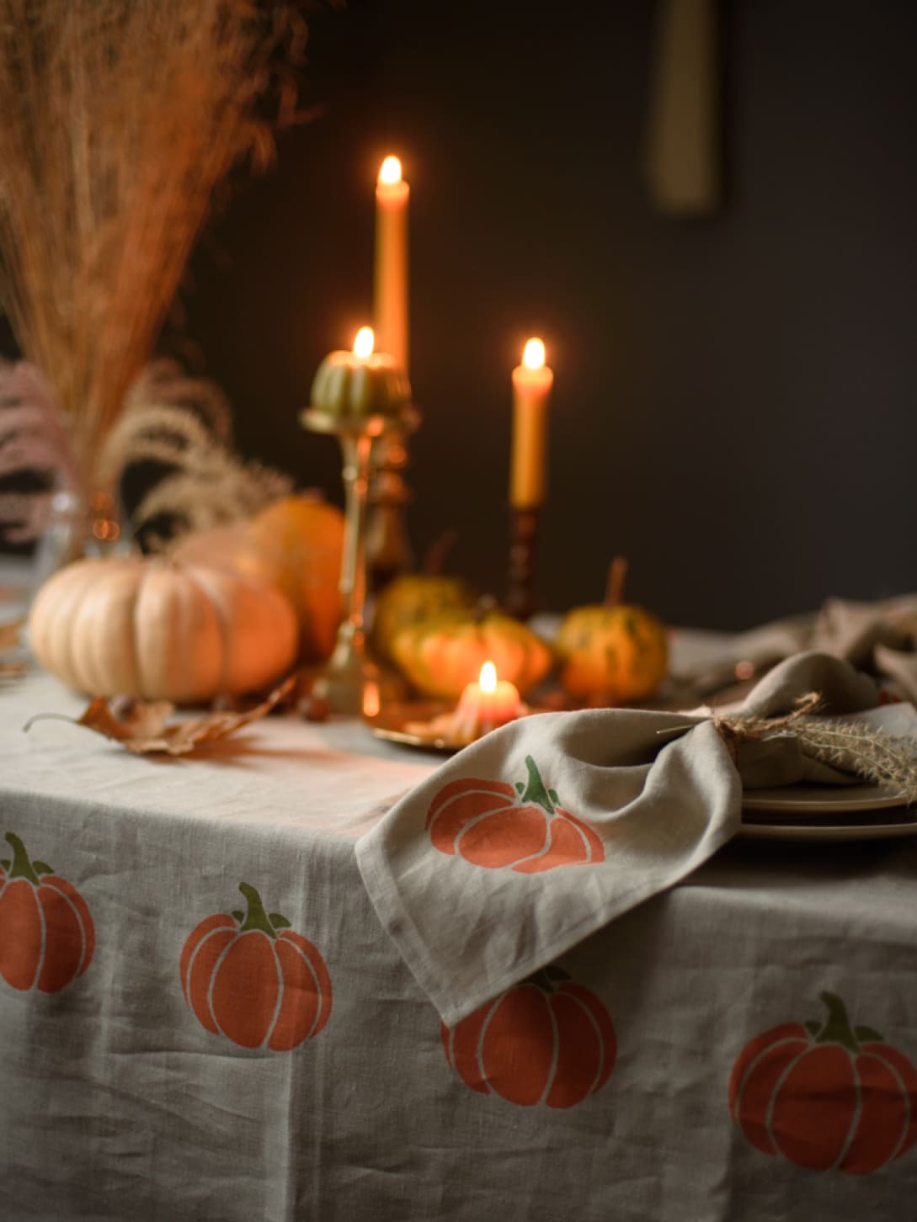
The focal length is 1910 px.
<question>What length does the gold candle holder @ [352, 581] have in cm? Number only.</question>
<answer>21</answer>
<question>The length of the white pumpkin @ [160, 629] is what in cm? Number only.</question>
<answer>19</answer>
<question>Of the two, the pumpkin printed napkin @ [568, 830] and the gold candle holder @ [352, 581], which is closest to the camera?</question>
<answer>pumpkin printed napkin</answer>
